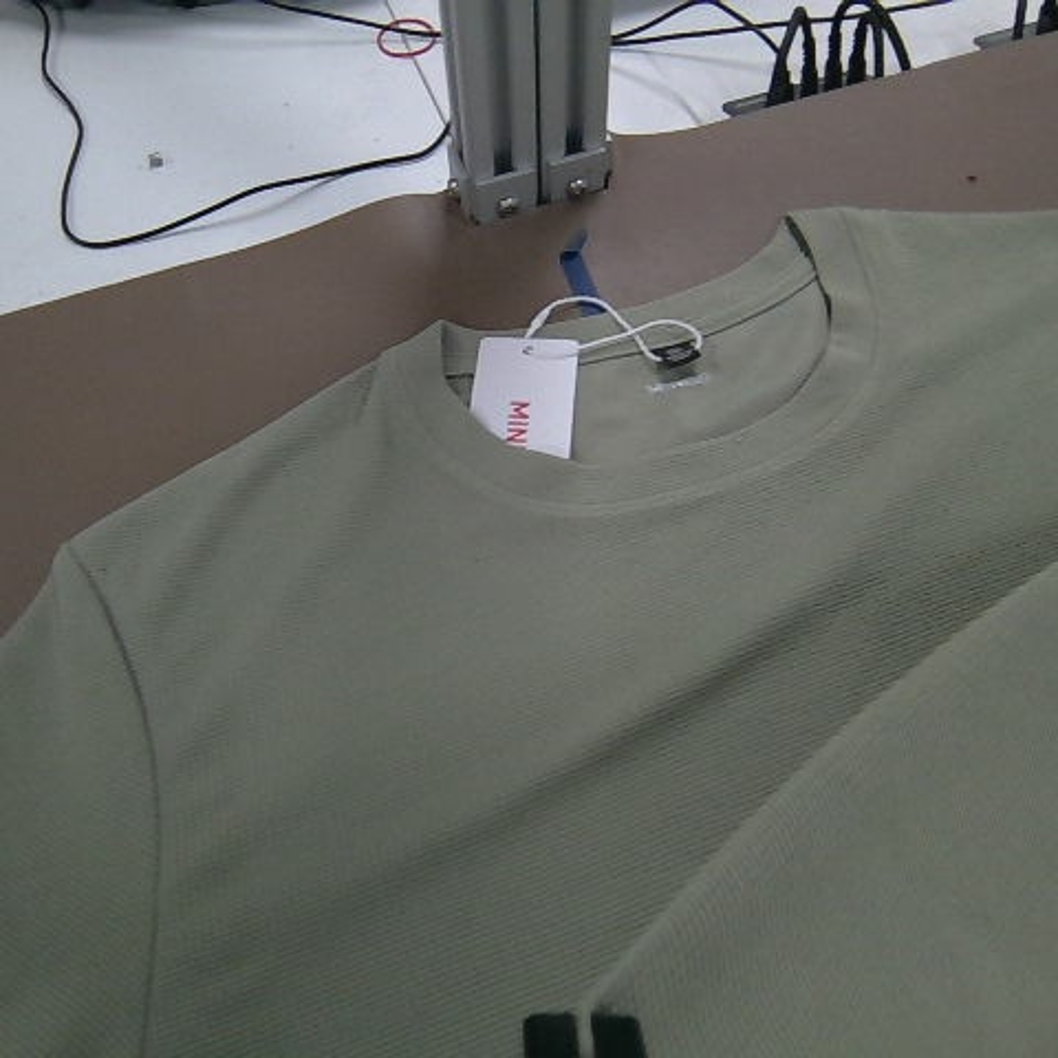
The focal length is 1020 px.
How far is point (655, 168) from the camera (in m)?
0.466
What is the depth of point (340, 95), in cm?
67.9
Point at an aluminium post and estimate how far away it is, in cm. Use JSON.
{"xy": [527, 100], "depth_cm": 40.5}
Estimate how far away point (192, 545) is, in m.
0.374
